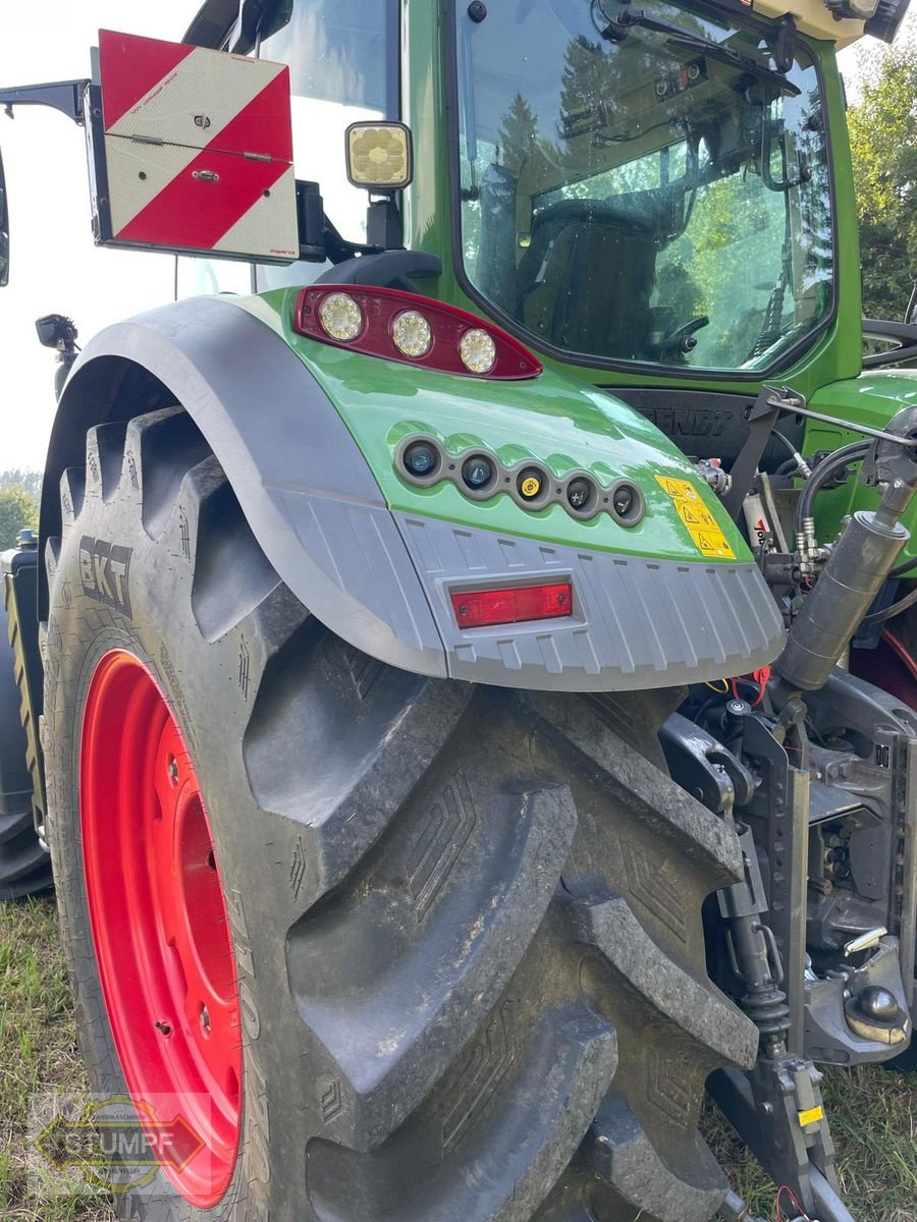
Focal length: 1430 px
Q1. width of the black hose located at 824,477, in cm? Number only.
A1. 2.5

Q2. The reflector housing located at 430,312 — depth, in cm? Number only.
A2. 177.0

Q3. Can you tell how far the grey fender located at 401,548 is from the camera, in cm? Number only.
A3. 152.2

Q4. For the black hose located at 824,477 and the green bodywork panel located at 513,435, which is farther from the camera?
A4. black hose

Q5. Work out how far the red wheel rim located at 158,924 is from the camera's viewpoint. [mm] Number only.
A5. 2397

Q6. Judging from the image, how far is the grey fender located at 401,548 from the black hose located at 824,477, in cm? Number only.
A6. 92.0

